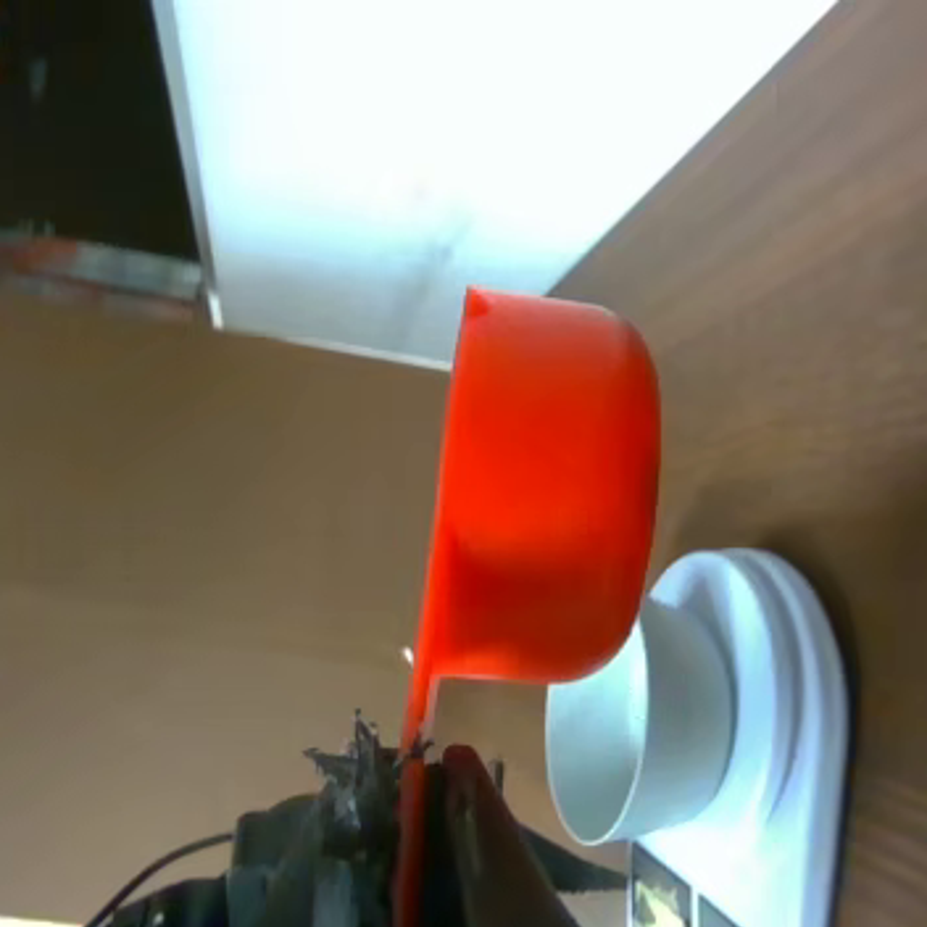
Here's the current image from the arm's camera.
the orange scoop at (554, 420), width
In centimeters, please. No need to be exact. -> 3 cm.
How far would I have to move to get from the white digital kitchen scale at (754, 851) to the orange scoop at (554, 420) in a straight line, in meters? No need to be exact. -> 0.32 m.
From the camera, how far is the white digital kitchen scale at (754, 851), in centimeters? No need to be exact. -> 36 cm.
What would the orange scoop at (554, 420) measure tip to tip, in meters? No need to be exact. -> 0.05 m.
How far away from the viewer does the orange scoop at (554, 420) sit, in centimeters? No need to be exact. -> 11 cm.
